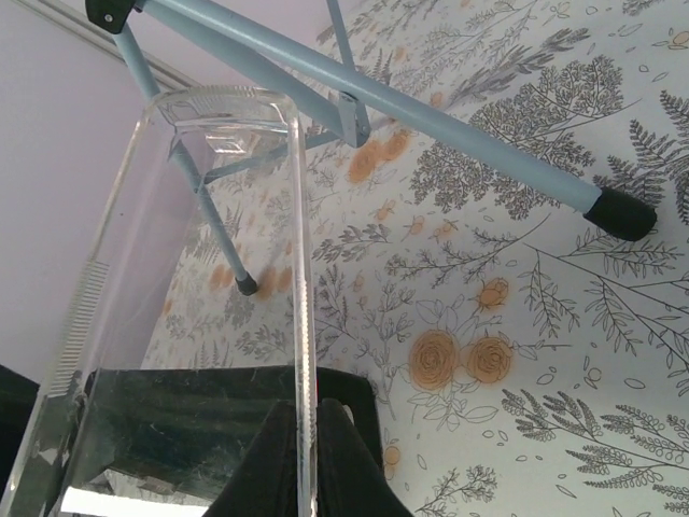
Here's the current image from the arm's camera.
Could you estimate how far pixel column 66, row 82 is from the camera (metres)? Maybe 0.745 metres.
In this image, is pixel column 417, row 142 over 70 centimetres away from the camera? Nope
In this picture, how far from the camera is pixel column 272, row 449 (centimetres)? 7.0 centimetres from the camera.
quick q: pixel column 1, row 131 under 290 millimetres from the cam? Nope
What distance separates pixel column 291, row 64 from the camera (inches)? The depth is 9.7 inches.
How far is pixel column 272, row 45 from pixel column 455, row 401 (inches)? Approximately 8.8 inches.
